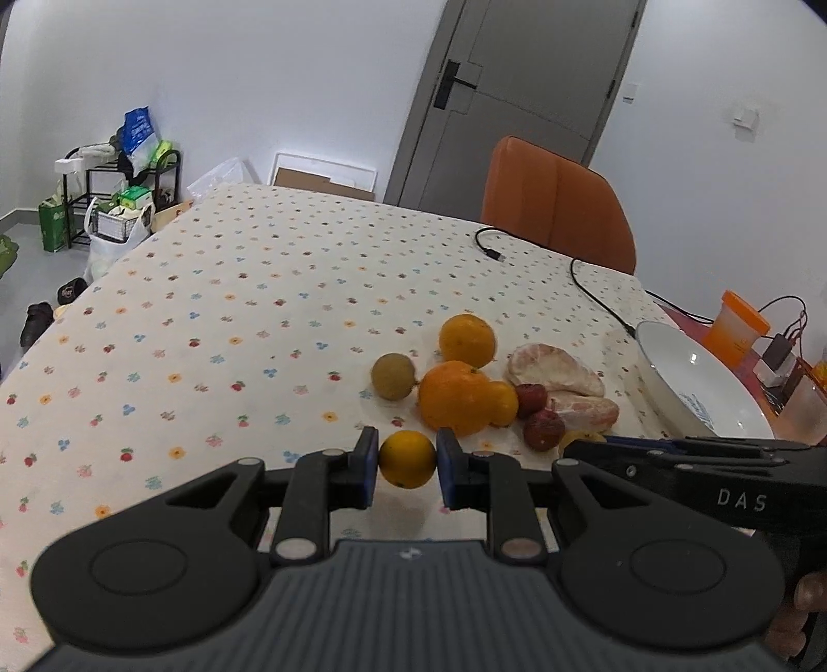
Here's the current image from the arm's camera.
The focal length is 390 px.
### how wide would u say the small yellow-green round fruit at (392, 374) is
Report lengths in inches. Roughly is fine.
1 inch

### Compare the depth of the white plate and the small orange fruit at (466, 337); which is closer to the camera?
The small orange fruit

### Can you tell how far the small yellow-green round fruit at (392, 374) is from the camera, in inches? Roughly is fine.
8 inches

